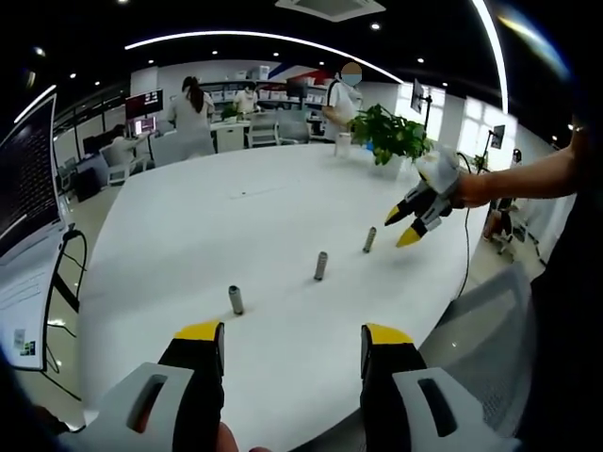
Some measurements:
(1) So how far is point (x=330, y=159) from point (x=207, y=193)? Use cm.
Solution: Estimated: 67.7 centimeters.
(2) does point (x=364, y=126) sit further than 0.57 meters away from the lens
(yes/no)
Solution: Yes.
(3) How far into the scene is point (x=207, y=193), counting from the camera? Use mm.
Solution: Roughly 590 millimeters.
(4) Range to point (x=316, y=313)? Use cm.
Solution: It's roughly 28.5 centimeters from the lens.
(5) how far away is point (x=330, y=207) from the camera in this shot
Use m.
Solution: Roughly 0.553 meters from the viewpoint.
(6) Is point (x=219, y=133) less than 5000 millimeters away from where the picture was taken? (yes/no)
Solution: Yes.
